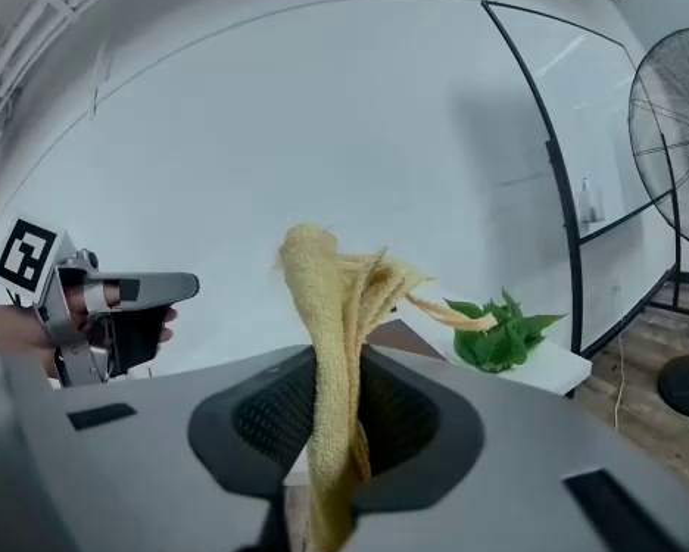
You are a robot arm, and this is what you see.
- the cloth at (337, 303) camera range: 10.4 cm
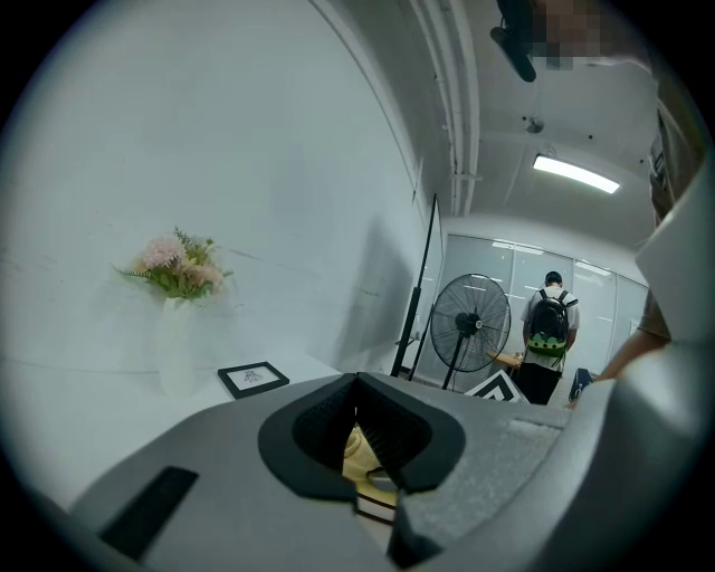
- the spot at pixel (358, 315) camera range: 98.2 cm
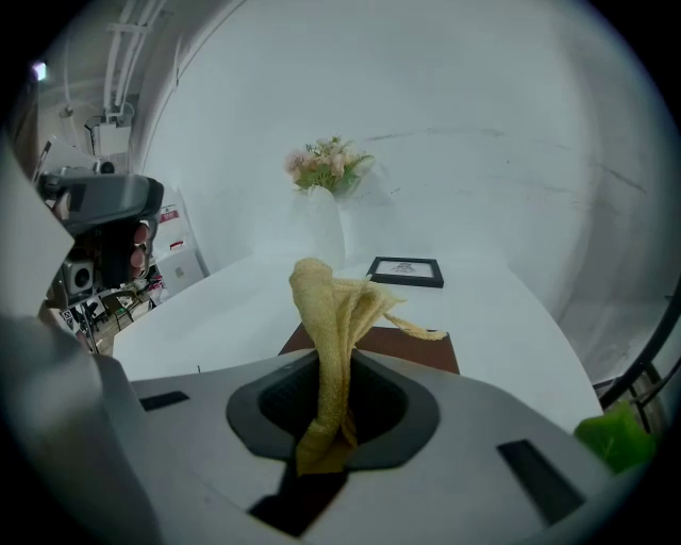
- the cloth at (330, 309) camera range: 10.1 cm
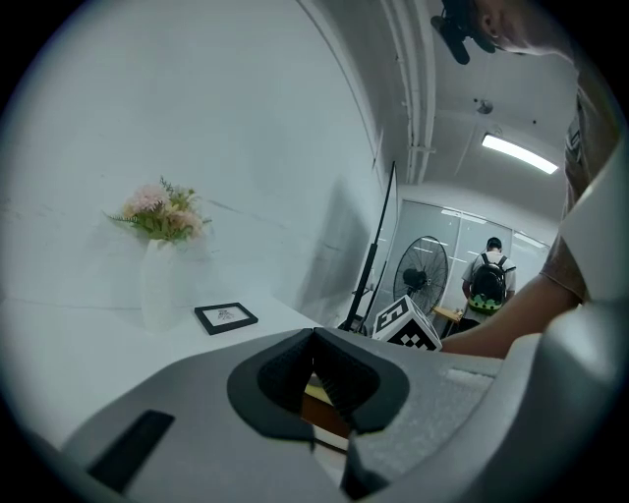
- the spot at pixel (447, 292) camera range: 192.8 cm
